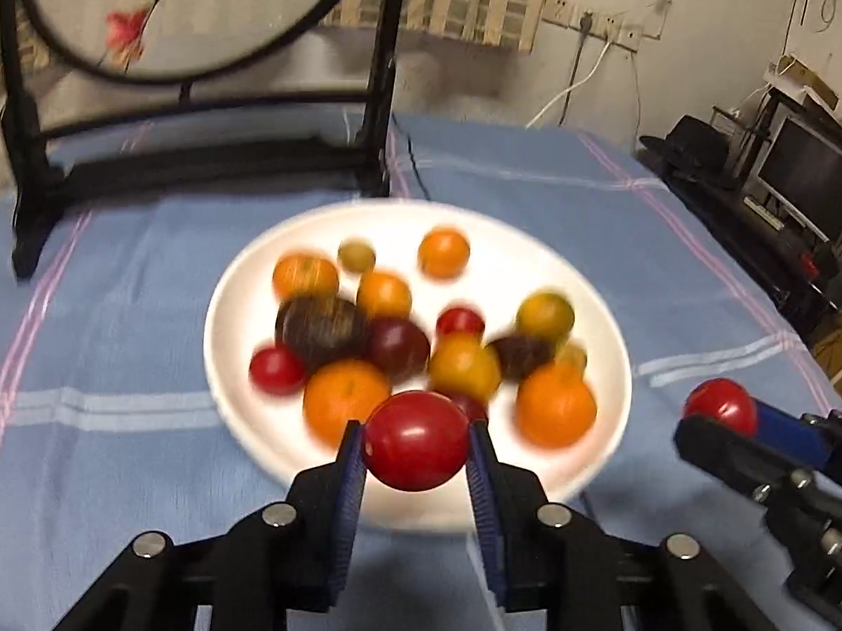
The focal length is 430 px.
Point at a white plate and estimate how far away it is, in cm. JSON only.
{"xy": [508, 267], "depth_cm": 32.7}
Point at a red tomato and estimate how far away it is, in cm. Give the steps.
Position in the image: (414, 447)
Opposite edges: (364, 441), (467, 441)
Span in pixels = 467 - 364 = 103 px
Physical span ~ 2.7 cm
Depth = focal length * physical span / span in pixels = 430 * 2.7 / 103 = 11.3 cm
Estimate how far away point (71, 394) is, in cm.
19.9
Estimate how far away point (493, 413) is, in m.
0.241
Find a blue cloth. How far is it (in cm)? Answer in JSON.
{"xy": [48, 422], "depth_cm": 18.2}
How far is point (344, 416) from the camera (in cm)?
19.0
